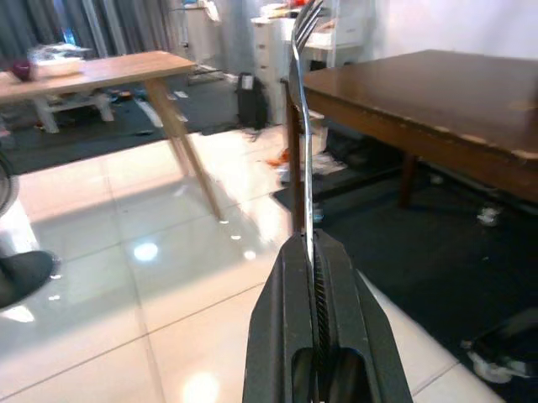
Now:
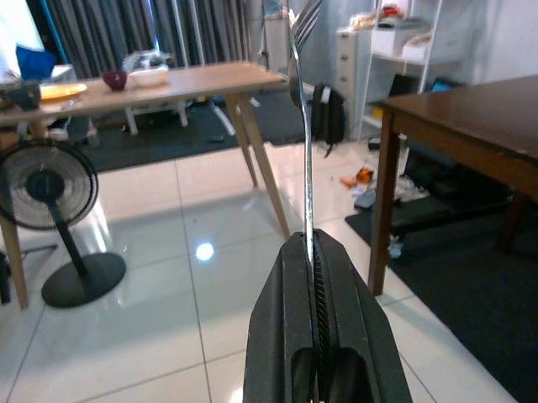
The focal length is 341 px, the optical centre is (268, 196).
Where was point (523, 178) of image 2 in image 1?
[385, 130]
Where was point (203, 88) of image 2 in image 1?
[117, 75]
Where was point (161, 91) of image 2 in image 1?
[74, 80]
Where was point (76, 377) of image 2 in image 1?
[11, 371]
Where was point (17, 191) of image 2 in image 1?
out of view
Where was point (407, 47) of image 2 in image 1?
[316, 34]
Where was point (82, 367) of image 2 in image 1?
[18, 361]
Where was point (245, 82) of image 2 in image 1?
[161, 68]
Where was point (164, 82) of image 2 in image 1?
[76, 71]
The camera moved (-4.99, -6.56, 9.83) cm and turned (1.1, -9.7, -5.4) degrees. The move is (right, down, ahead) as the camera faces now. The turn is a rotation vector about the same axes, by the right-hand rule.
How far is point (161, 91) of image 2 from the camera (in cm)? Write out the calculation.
Match in image 1: (74, 80)
Lens distortion: small
Corrected for the turn = (74, 80) rotated by (-1.1, 9.7, 5.4) degrees = (155, 82)
Parallax in y = 82 - 91 = -9 px, too small to triangulate
Depth by eye ≈ 108.0 cm
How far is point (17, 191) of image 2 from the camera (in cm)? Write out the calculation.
Match in image 1: out of view, so can't triangulate
Depth by eye ≈ 108.9 cm
